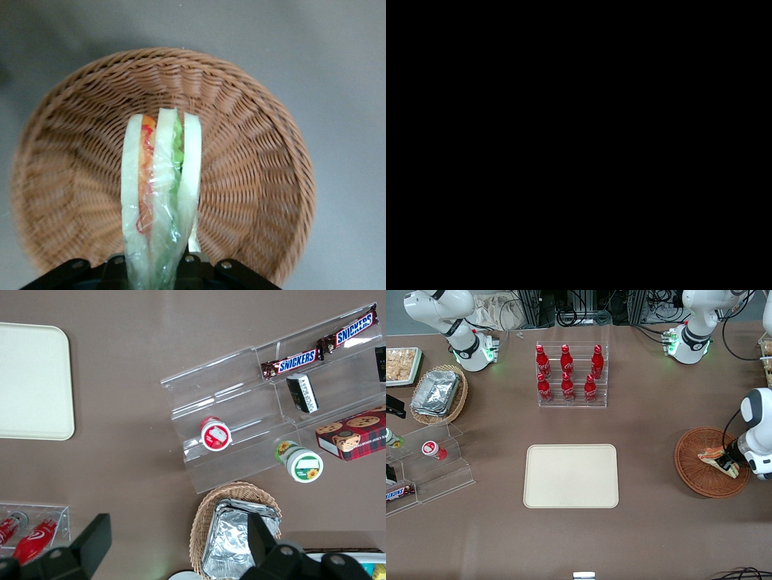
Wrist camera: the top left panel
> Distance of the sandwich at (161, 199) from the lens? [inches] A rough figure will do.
Approx. 5 inches.
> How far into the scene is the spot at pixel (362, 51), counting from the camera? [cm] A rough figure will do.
Approx. 26 centimeters.
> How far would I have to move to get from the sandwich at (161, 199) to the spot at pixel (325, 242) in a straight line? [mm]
Approx. 263 millimeters.
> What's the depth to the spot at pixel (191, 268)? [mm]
Approx. 106 millimeters.
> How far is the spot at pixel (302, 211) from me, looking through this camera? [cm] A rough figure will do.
Approx. 23 centimeters.
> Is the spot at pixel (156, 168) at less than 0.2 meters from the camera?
Yes.
